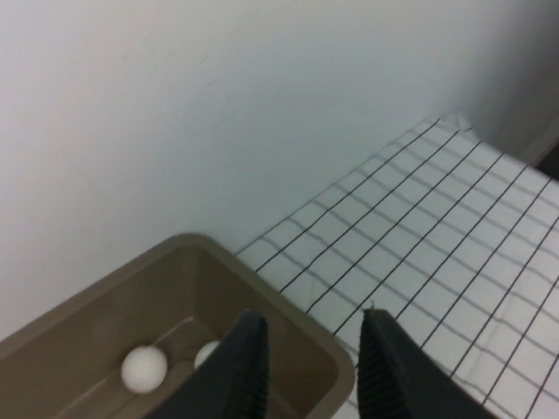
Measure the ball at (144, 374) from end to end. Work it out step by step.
Real size ~ 4.1 cm
Opposite edges: (144, 347), (144, 393)
Apparent size = 393 - 347 = 46 px
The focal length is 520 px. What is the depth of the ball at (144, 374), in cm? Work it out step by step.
Depth = focal length * real size / apparent size = 520 * 4.1 / 46 = 46.3 cm
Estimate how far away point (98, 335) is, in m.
0.471
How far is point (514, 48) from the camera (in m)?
0.885
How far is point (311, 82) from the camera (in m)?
0.521
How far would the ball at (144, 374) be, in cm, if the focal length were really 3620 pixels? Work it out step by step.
Depth = focal length * real size / apparent size = 3620 * 4.1 / 46 = 322.7 cm
